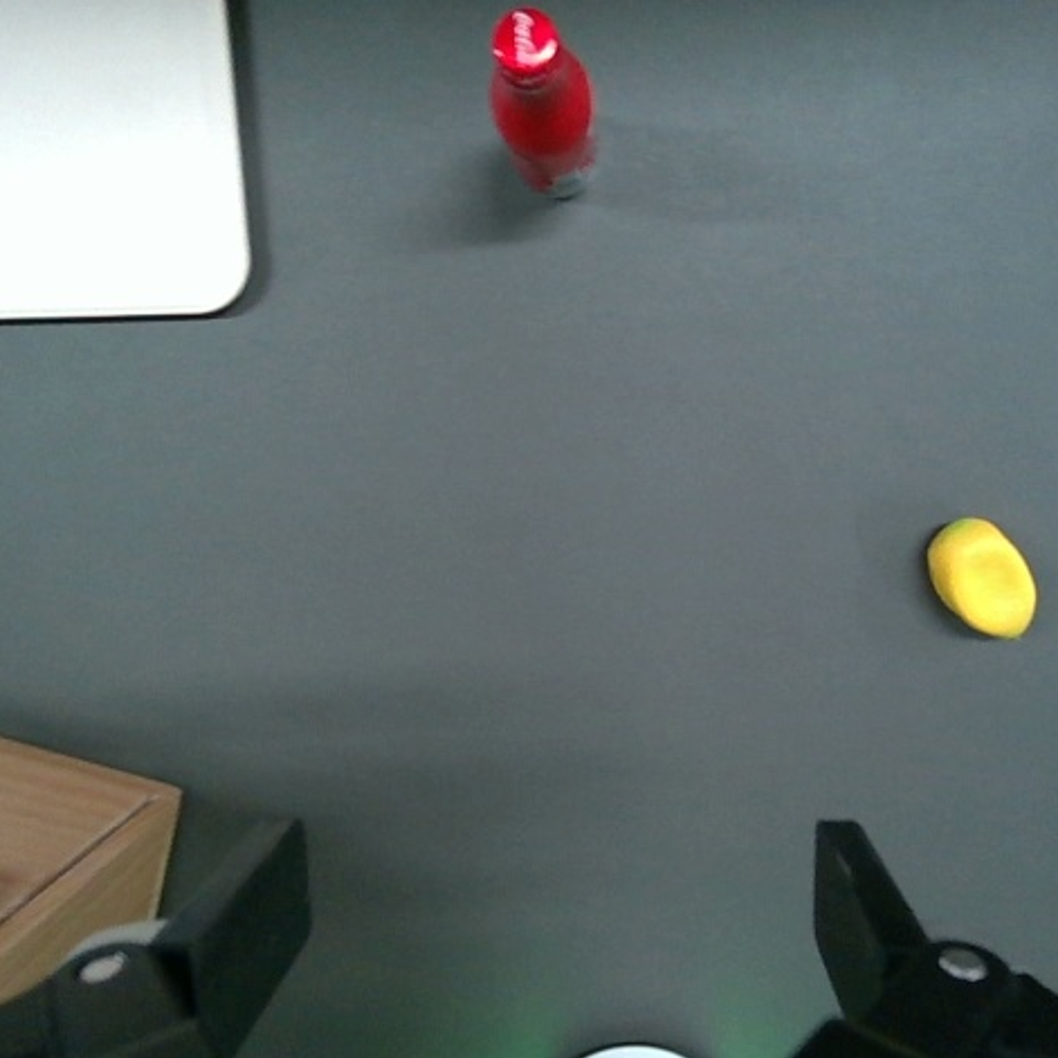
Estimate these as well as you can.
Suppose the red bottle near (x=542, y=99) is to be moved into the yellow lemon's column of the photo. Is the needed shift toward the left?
no
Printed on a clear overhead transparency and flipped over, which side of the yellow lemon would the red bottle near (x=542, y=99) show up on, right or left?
right
